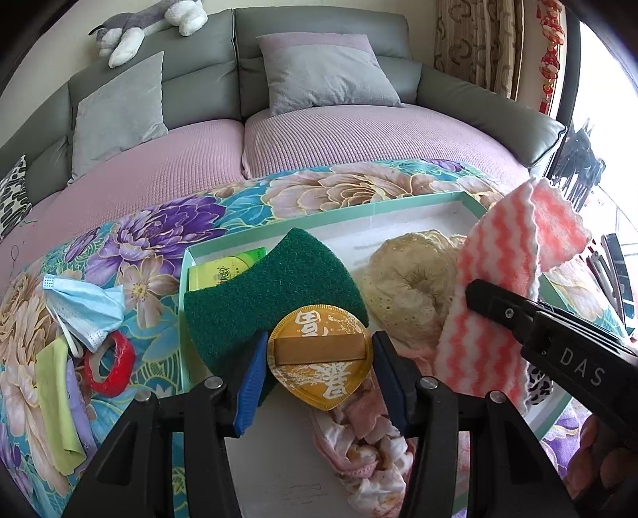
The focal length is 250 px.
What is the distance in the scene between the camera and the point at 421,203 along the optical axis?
225 millimetres

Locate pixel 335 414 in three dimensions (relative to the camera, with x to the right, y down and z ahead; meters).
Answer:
(0.009, 0.070, 0.109)

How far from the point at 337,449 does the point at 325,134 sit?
486 millimetres

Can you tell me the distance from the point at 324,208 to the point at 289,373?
18.9 centimetres

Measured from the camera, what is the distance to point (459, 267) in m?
0.14

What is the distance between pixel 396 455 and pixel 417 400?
0.181 ft

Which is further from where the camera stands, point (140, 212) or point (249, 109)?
point (249, 109)

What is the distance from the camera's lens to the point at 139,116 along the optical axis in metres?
0.47

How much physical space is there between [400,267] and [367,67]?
0.75m

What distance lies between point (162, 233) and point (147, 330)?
12.4 cm

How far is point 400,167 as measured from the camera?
1.063 ft

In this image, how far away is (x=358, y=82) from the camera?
550mm

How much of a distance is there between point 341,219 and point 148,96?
791 mm

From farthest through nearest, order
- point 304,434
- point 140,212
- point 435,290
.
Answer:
point 140,212 > point 435,290 > point 304,434

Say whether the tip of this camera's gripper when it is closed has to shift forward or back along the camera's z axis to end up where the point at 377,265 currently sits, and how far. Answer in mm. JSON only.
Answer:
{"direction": "forward", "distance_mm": 50}

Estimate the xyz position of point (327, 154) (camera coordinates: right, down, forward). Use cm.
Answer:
(1.6, -20.3, 37.8)

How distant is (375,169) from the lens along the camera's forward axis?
318 mm

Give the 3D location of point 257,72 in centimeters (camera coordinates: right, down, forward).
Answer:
(-20.9, -69.8, 61.4)

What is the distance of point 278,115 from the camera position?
0.55 m

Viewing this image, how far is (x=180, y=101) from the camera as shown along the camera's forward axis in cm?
56.7

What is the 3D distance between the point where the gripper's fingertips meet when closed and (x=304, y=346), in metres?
0.02

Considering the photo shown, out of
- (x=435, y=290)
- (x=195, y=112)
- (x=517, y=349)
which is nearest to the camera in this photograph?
(x=517, y=349)

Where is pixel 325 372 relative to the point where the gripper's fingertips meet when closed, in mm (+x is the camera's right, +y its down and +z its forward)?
(4, 10, -25)

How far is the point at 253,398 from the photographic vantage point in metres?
0.08

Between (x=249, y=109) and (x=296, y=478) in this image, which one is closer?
(x=296, y=478)

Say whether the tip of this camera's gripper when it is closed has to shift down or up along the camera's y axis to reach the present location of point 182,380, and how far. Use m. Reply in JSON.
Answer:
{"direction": "down", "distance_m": 0.025}
